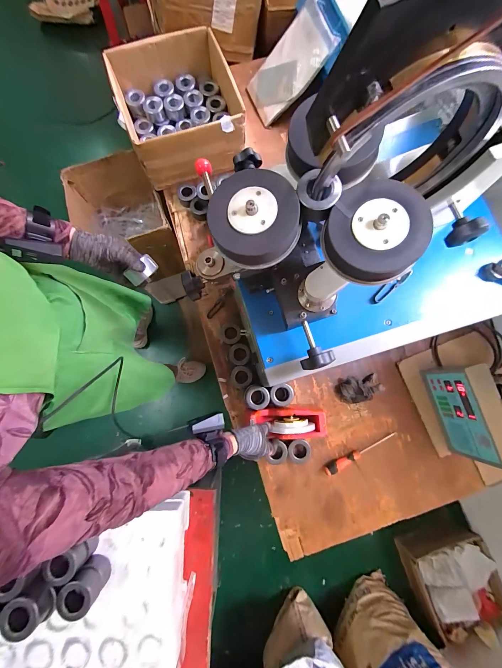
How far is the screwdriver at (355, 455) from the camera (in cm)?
69.2
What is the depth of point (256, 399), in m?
0.657
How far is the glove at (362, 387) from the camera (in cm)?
70.6
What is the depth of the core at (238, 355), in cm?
71.7
